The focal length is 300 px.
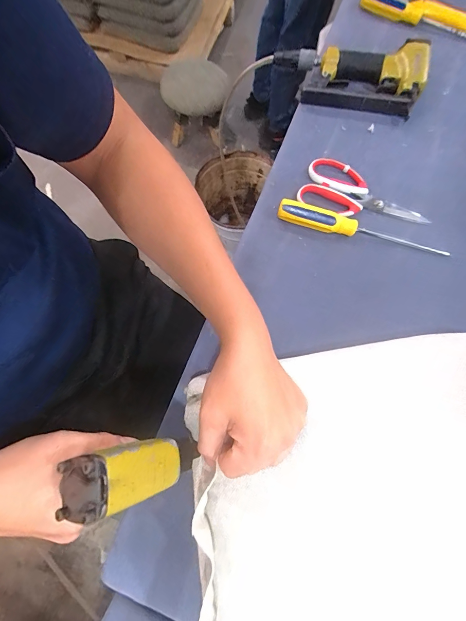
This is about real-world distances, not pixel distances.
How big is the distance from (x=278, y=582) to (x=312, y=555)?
0.042 meters

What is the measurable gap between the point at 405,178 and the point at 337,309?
0.268m

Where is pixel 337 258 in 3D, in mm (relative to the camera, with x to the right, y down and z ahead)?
(149, -74, 433)

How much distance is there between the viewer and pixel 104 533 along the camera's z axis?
1.025 meters

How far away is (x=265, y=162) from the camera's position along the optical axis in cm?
103.4

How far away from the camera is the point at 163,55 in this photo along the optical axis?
55.95 inches

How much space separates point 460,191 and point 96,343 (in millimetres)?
612

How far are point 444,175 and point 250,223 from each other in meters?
0.330

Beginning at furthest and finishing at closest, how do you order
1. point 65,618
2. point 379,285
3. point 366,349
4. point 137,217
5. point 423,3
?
point 65,618 > point 423,3 > point 379,285 > point 366,349 > point 137,217

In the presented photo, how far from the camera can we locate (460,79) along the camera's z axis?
52.4 centimetres

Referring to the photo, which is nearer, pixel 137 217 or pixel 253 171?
pixel 137 217

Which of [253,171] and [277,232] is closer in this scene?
[277,232]

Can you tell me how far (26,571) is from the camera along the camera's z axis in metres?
0.972

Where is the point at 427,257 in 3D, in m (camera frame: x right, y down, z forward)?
(0.279, -0.076, 0.434)

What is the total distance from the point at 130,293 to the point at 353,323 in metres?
0.335

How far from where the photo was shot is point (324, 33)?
78.5 centimetres

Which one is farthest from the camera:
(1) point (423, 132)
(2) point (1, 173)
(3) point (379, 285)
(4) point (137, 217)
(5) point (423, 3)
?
(5) point (423, 3)

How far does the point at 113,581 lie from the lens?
0.325 meters

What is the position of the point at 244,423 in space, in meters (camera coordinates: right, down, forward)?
(0.010, 0.098, 0.262)

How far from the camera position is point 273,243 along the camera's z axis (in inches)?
17.49

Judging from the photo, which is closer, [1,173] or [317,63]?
[1,173]

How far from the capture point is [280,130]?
134.0 cm

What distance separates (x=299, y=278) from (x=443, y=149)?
0.328 meters
